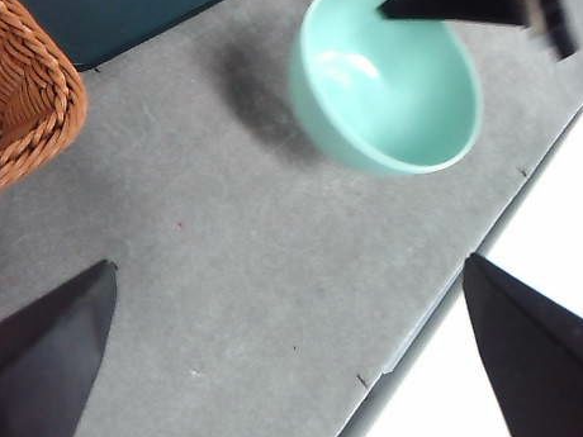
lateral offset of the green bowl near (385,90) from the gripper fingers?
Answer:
right: 63 mm
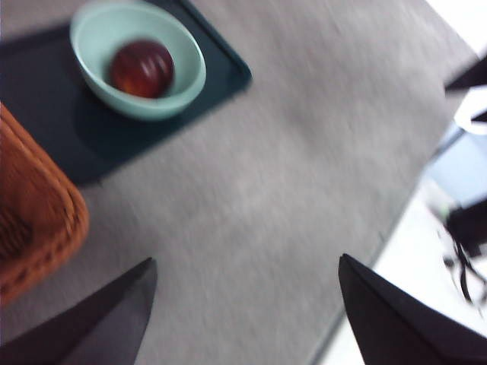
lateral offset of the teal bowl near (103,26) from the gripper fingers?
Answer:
left: 147 mm
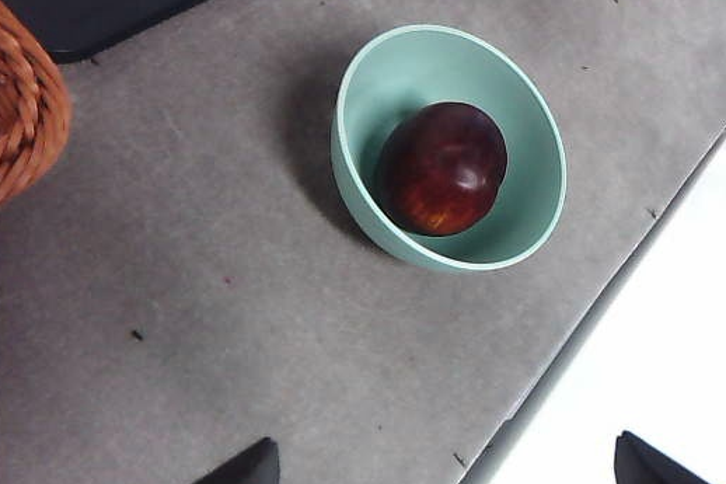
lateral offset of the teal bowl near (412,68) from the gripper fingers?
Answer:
left: 20 mm
